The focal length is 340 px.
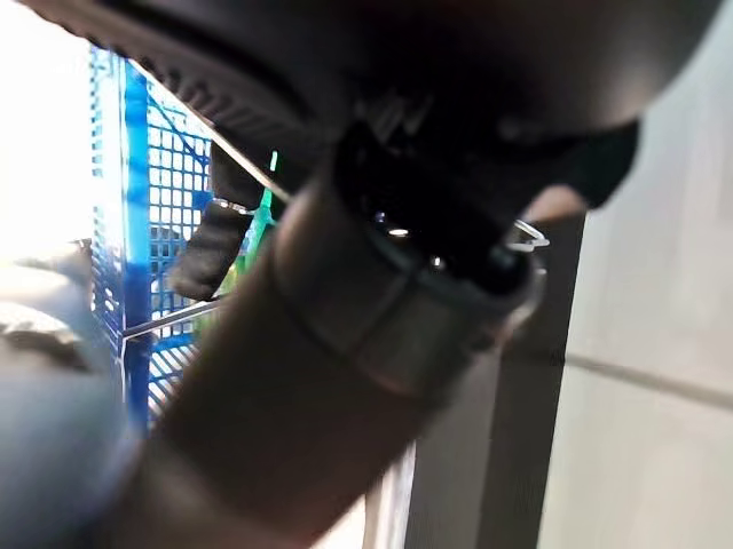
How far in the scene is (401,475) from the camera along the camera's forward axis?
1.745ft

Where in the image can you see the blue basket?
(119, 207)

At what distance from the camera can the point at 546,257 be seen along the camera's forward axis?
60.3 cm
